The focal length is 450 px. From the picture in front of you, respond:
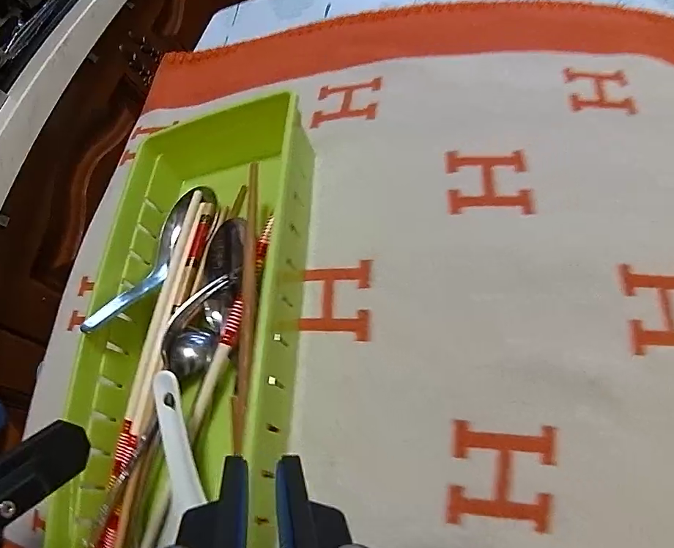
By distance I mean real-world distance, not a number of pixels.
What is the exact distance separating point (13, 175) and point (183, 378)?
0.280 meters

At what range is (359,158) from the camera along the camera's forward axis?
271mm

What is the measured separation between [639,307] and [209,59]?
15.70 inches

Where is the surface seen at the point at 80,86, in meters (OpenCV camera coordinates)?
(-0.279, -0.232, 0.426)

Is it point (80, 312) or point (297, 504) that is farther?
point (80, 312)

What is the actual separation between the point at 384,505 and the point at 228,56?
387 millimetres

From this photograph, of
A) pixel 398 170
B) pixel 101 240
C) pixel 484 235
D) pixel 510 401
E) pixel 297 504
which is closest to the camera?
pixel 297 504

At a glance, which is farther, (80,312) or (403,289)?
(80,312)

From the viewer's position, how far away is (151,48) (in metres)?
0.546

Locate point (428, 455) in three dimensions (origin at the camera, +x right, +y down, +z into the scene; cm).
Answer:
(4.2, 7.6, 18.0)

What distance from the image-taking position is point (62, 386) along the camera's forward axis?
0.855 feet

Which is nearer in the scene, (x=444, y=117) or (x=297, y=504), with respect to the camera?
(x=297, y=504)

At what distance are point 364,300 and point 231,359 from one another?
0.074m

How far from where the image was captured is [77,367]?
0.680 feet

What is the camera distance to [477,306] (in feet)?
0.673

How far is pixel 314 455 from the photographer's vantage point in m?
0.194

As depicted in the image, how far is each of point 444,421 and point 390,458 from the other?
2.8 cm

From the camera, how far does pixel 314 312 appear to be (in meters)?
0.231

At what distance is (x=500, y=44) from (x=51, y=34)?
0.516 metres

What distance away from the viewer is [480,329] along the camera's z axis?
0.199m

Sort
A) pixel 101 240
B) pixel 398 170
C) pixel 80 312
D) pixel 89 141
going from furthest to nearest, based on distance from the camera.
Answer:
pixel 89 141
pixel 101 240
pixel 80 312
pixel 398 170

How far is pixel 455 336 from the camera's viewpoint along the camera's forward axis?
20.2 cm

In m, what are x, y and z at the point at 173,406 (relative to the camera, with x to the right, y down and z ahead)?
(-0.074, 0.060, 0.188)
